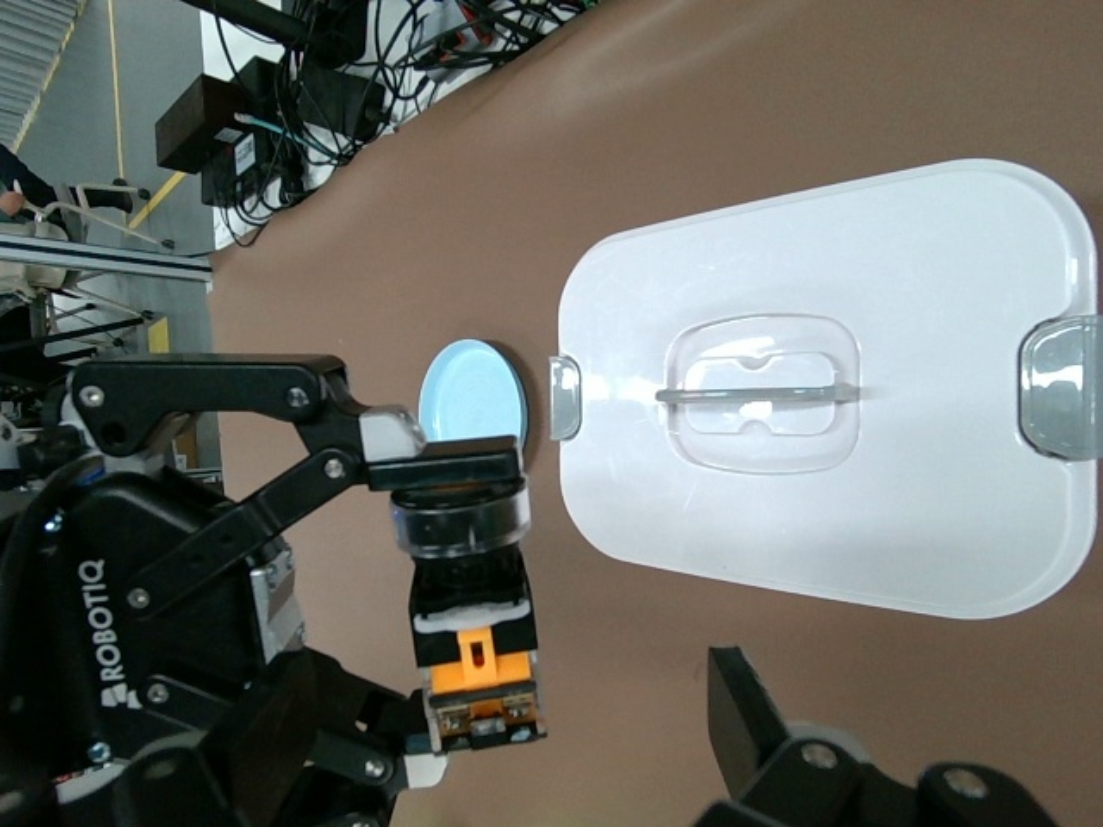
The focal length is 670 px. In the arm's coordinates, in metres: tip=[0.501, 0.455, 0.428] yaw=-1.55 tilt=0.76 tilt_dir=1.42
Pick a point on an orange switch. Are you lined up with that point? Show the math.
Orange switch: pixel (469, 595)
Going straight down, the gripper lands at: (512, 658)
Gap right in the image: about -0.006 m
Gap up in the image: about 0.016 m
Image right, in the arm's axes = (cos(yaw), sin(yaw)) = (cos(-1.55), sin(-1.55)) = (0.021, -1.000)
Image up, in the arm's axes = (-sin(yaw), cos(yaw)) = (1.000, 0.021)
Move = gap right * image right + gap up * image up = -0.006 * (0.021, -1.000) + 0.016 * (1.000, 0.021) = (0.016, 0.006) m
Goal = tip + move = (0.501, 0.455) + (0.016, 0.006) = (0.517, 0.461) m
Length of the move = sqrt(0.016^2 + 0.006^2) = 0.017 m
Lined up (within 0.02 m)? 0.017 < 0.02, so yes
